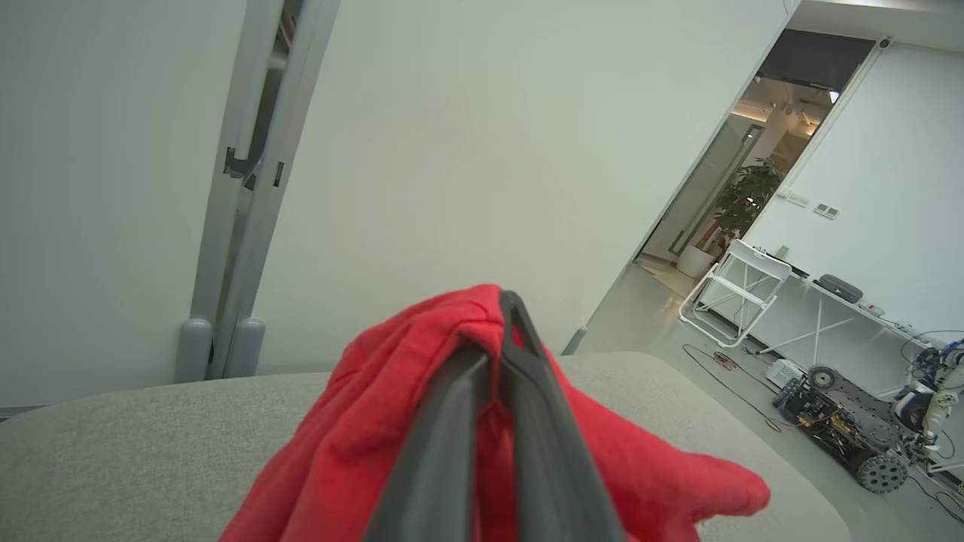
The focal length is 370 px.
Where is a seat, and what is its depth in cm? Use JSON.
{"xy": [744, 254], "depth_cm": 249.9}
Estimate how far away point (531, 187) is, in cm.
73.7
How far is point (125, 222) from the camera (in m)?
0.43
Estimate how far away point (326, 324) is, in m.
0.66
